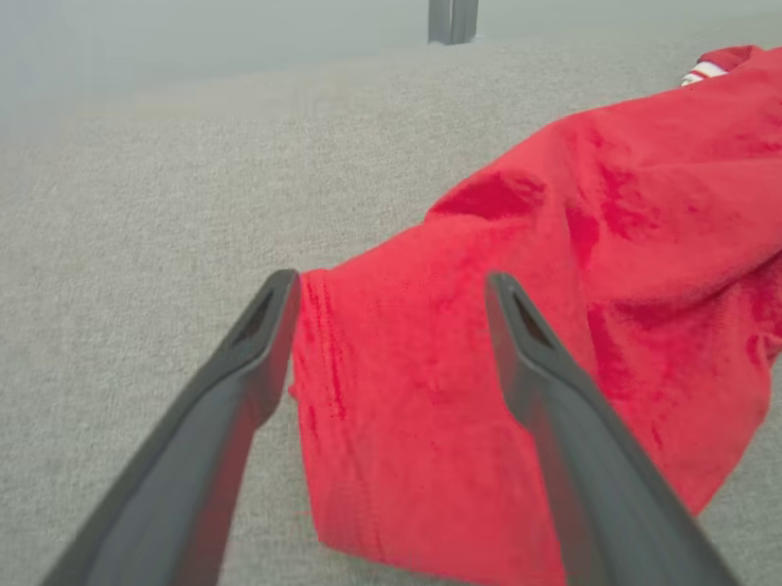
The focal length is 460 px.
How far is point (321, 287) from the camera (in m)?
0.206
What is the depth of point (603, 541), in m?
0.057
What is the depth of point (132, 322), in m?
0.232
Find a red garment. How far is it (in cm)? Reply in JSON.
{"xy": [666, 216], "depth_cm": 20.9}
